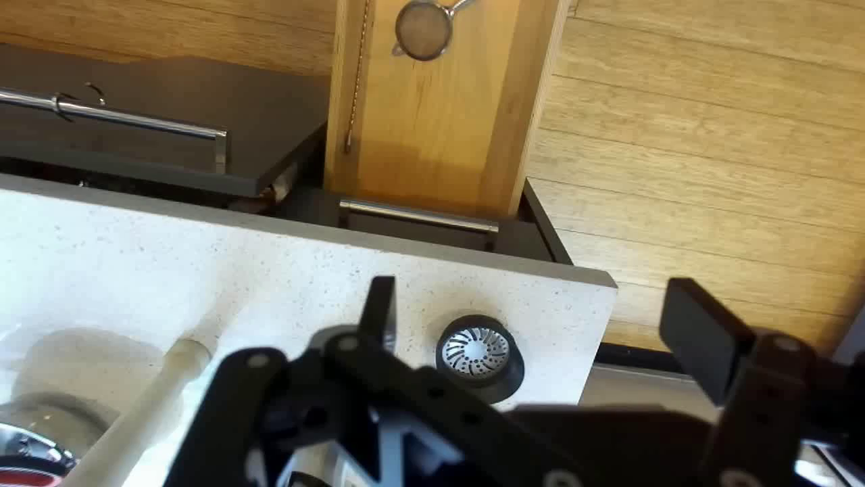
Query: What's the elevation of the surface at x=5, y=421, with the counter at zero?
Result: Relative to the counter, the height of the surface at x=5, y=421 is 1.9in.
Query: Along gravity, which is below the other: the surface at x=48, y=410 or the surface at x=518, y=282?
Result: The one that's lower is the surface at x=518, y=282.
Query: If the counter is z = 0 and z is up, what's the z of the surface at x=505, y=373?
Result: Measured up from the counter, the surface at x=505, y=373 is at 0.8in.
